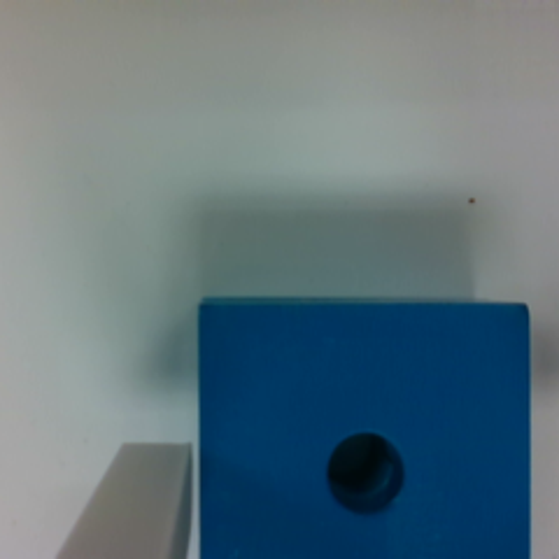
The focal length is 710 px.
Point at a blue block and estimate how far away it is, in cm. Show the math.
Location: (406, 394)
Endpoints: (201, 429), (527, 429)
Size in the image = 527 - 201 = 326 px
Physical size ≈ 6.4 cm
Distance = focal length × physical size / size in the image = 710 × 6.4 / 326 = 13.9 cm
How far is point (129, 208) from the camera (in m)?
0.170
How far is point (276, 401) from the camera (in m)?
0.142
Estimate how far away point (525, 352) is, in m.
0.142
